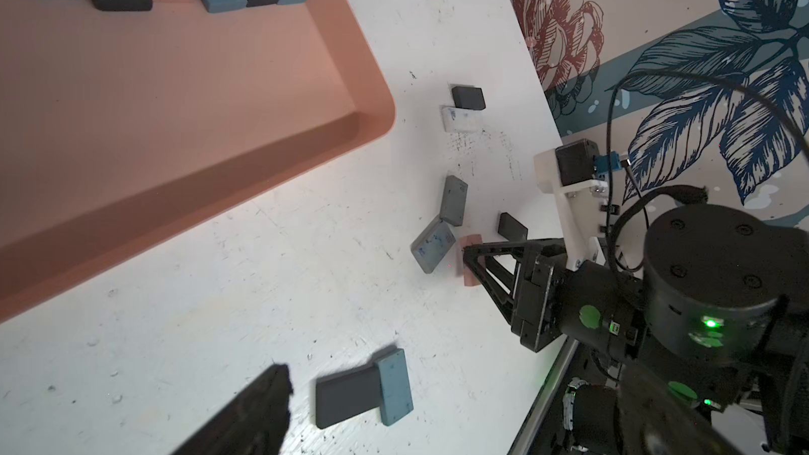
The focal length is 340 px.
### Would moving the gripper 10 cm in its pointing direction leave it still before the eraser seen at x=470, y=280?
yep

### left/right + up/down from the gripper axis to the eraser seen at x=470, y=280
right: 1.8 cm / down: 14.0 cm

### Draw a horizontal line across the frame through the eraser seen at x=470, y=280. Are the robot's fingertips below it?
yep

